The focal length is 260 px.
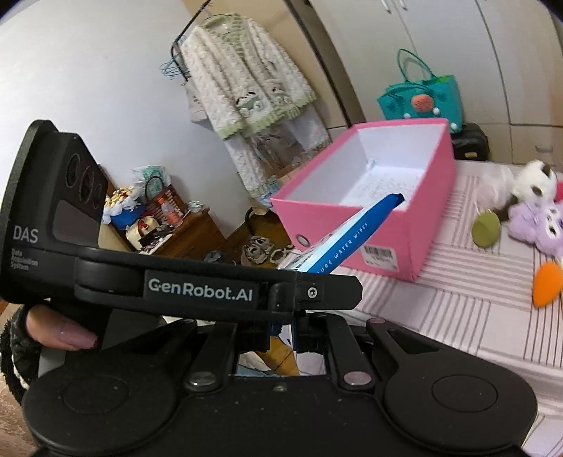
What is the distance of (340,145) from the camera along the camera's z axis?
467mm

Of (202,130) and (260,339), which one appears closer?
(260,339)

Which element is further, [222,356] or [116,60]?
[116,60]

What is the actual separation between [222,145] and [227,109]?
27.63 inches

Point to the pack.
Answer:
(345, 243)

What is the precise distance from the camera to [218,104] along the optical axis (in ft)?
3.306

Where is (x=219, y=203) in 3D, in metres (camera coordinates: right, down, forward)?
(-0.412, -0.288, 1.761)

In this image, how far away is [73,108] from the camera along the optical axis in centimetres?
102.4

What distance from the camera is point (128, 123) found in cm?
126.6

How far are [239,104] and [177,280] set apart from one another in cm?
119.2

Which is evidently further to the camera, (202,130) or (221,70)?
(202,130)

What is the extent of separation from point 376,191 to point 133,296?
47.4cm

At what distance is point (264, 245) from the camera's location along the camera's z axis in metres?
1.675

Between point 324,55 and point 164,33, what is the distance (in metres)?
1.117

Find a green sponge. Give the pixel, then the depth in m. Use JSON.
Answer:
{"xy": [486, 227], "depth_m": 0.248}

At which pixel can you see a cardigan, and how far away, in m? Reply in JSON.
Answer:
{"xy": [246, 88], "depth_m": 1.040}

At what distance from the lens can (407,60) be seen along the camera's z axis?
0.786 meters

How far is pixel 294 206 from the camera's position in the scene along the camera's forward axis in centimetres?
33.2

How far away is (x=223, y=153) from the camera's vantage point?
1711 mm

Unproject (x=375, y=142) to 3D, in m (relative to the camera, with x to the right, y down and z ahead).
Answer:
(0.200, -0.211, 0.488)
